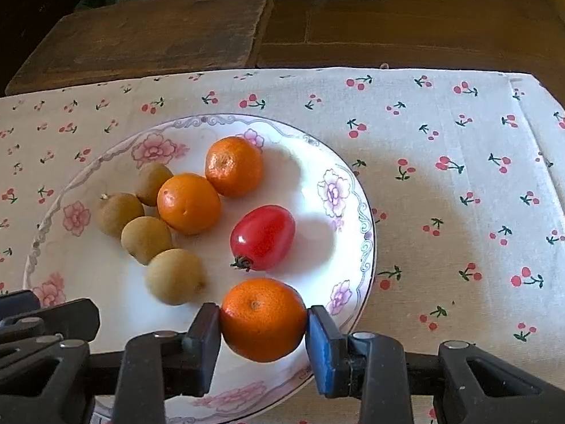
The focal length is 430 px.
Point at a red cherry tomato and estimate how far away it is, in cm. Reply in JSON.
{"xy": [264, 235], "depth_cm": 20.9}
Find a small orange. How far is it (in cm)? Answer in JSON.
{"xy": [264, 315], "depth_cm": 13.6}
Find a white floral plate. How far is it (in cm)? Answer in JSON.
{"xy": [73, 261], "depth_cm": 23.1}
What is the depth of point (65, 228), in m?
0.236
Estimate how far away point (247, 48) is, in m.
0.358
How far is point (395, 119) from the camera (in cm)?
28.0
